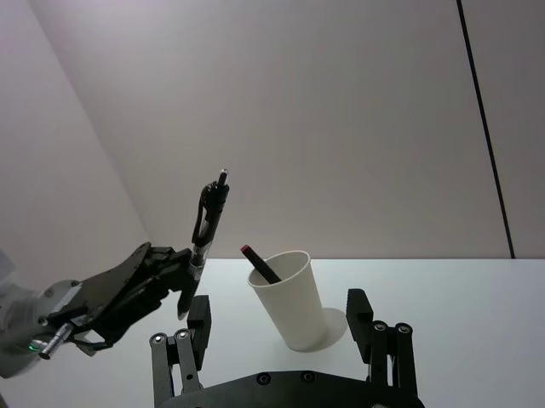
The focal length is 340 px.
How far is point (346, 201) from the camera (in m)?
0.583
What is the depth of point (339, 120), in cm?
52.2
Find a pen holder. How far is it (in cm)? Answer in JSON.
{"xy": [289, 301], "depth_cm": 41.7}
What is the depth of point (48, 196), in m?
0.855
